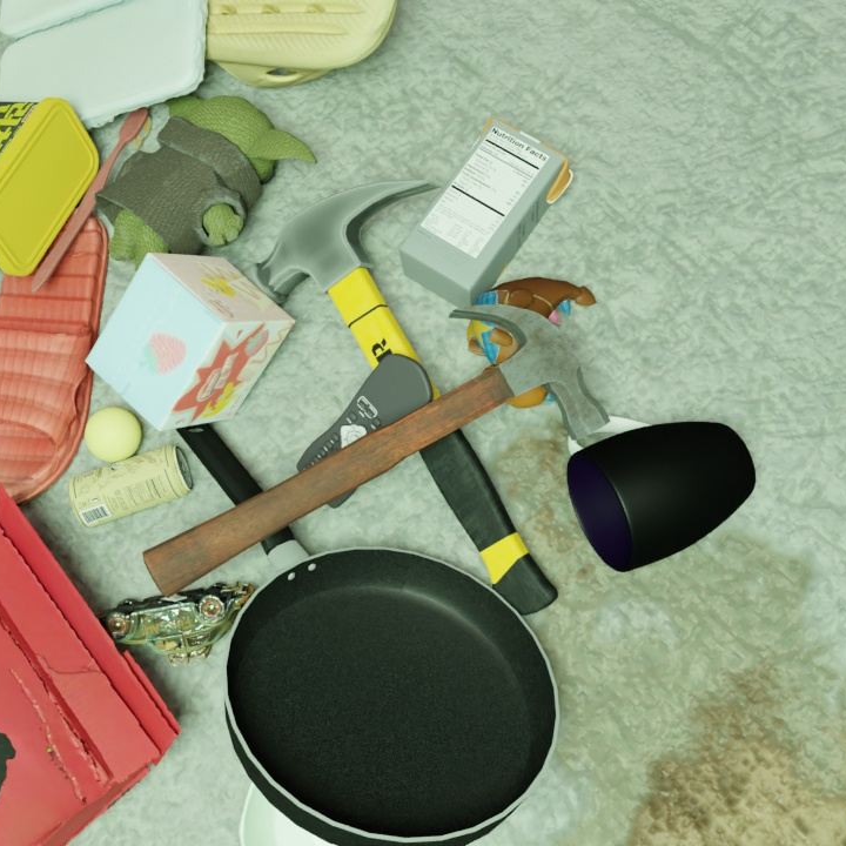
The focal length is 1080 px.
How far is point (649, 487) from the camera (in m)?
0.667
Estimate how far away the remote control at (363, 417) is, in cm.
73.8
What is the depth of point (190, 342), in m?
0.705
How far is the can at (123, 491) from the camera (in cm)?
76.6
